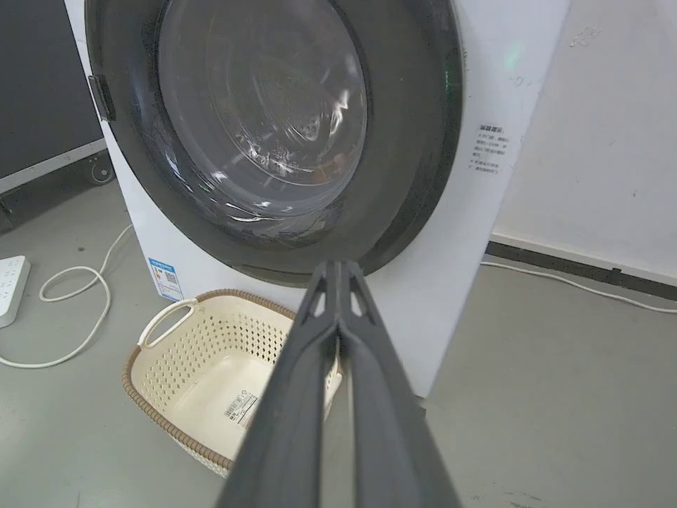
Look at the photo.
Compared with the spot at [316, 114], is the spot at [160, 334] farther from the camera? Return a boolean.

true

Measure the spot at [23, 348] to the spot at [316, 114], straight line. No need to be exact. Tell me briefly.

Somewhere around 77 cm.

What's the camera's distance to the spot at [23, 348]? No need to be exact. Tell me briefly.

Roughly 68 cm.

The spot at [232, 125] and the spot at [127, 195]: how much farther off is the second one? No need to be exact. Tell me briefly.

by 12 cm

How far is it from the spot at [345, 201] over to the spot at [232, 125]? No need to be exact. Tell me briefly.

Roughly 22 cm in a straight line.

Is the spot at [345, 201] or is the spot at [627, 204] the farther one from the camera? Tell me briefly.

The spot at [627, 204] is further away.

